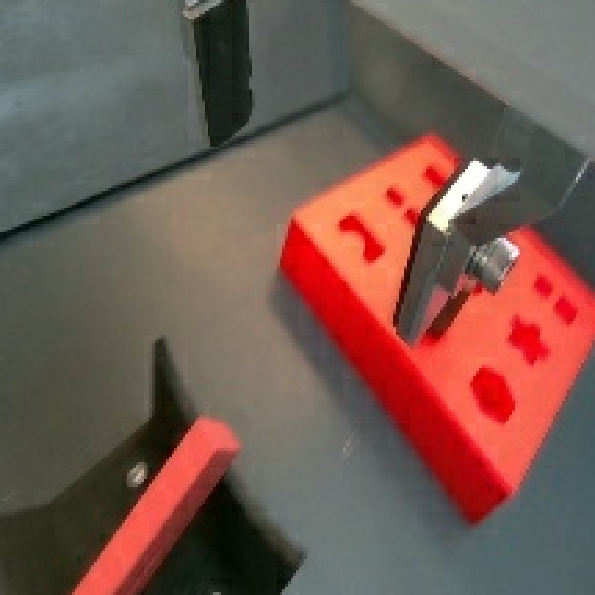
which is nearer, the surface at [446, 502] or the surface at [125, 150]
surface at [446, 502]
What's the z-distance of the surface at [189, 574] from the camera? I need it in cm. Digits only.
25.3
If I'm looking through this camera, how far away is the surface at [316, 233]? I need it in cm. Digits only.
36.5
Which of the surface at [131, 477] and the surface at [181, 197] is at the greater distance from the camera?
surface at [181, 197]
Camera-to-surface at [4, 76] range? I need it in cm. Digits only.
33.0
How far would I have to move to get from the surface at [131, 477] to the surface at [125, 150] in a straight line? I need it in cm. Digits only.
23.2
